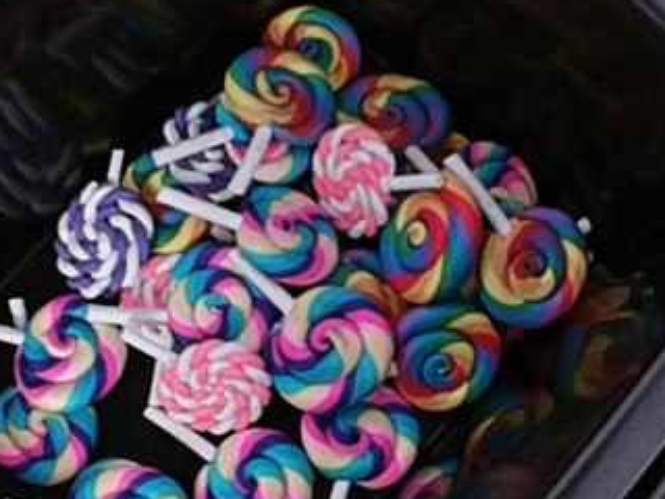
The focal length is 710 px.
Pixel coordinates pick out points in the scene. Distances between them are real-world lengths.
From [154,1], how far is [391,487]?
0.109 meters

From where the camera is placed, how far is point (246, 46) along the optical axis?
0.164 m

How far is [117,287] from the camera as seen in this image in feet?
0.484

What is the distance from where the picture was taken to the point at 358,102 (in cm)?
15.8

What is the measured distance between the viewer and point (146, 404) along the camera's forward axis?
0.146m

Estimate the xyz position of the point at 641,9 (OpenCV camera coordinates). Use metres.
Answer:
(0.050, -0.041, 0.105)

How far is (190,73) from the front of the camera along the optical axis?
0.509ft

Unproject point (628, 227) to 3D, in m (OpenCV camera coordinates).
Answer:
(0.064, -0.005, 0.144)

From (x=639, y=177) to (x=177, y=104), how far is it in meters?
0.103

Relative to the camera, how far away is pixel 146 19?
130mm

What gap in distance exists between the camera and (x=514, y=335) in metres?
0.146

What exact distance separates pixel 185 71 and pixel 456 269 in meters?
0.074

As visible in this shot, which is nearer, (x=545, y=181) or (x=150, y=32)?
(x=150, y=32)

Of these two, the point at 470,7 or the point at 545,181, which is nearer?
the point at 470,7

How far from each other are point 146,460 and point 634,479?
0.334ft

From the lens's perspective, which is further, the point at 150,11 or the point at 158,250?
the point at 158,250

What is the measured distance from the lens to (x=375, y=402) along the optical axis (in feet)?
0.471

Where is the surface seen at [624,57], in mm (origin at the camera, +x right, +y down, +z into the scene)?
(51, -34, 113)

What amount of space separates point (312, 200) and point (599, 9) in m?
0.071

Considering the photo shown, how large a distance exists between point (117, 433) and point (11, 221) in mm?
51

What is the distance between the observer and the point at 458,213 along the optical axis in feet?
0.481
